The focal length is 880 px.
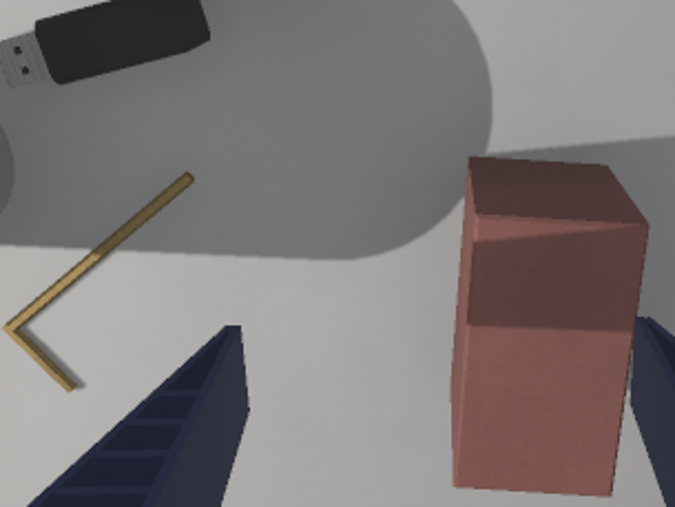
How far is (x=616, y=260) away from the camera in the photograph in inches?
7.27

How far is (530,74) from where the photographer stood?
0.223 metres

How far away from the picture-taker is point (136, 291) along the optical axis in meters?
0.257

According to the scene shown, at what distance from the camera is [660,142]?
225 millimetres

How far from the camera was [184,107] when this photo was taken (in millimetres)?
236

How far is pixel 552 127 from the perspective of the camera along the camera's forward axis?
0.227m

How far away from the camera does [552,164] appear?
226mm

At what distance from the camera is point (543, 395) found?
19.8cm
